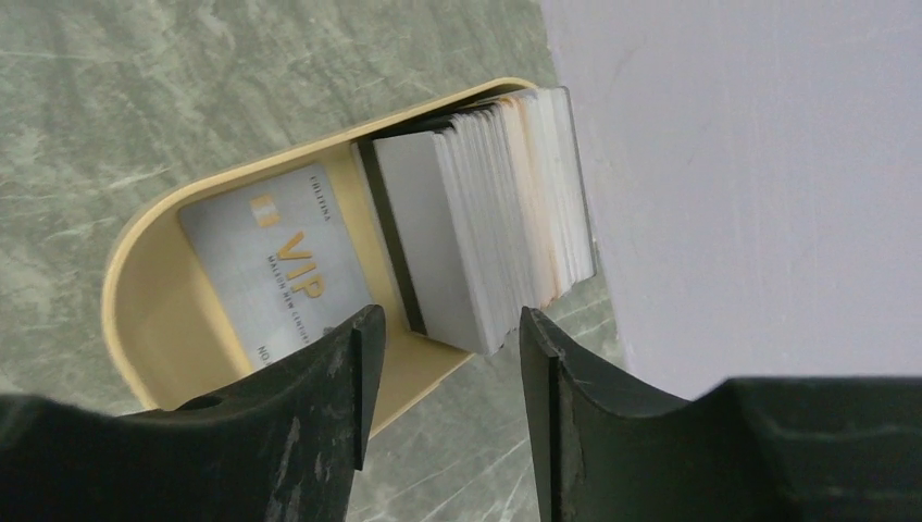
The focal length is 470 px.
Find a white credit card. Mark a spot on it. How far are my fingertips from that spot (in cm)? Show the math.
Where the fingertips would meet: at (451, 318), depth ~ 14.9 cm
White credit card: at (266, 233), depth ~ 17.6 cm
Ahead = object depth - fingertip depth = 17.6 - 14.9 = 2.7 cm
Right of the fingertips ~ -7.0 cm
Down from the fingertips ~ -2.8 cm
Total distance = sqrt(ahead**2 + right**2 + down**2) = sqrt(2.7**2 + (-7.0)**2 + (-2.8)**2) = 8.0 cm
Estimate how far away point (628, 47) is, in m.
0.243
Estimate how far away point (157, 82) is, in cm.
15.3
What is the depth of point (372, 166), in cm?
18.7
